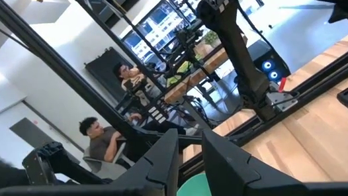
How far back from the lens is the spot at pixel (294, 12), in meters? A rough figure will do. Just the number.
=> 3.5
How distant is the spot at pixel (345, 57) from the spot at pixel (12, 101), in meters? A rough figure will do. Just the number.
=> 5.0
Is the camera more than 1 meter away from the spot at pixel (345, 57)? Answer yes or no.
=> No.
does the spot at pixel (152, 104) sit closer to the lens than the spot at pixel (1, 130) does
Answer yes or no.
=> Yes.
